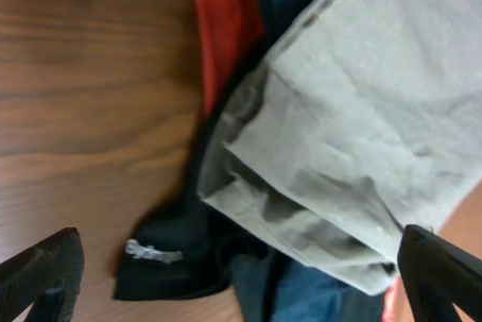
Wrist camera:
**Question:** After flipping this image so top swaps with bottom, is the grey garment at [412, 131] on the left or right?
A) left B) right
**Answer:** B

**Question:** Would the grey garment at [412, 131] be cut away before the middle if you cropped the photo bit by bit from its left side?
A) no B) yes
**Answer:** A

